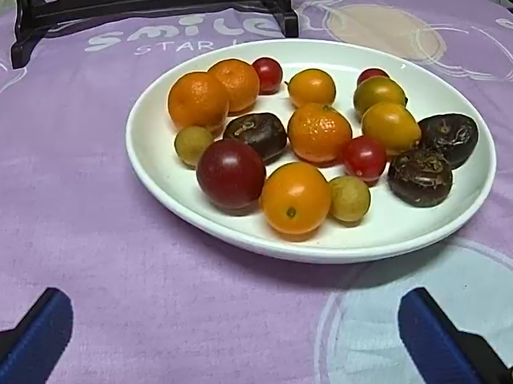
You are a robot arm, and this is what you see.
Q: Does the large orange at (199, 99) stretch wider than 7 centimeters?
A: No
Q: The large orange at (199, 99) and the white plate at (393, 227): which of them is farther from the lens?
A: large orange
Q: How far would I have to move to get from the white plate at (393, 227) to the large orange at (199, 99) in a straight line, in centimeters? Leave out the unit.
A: 15.1
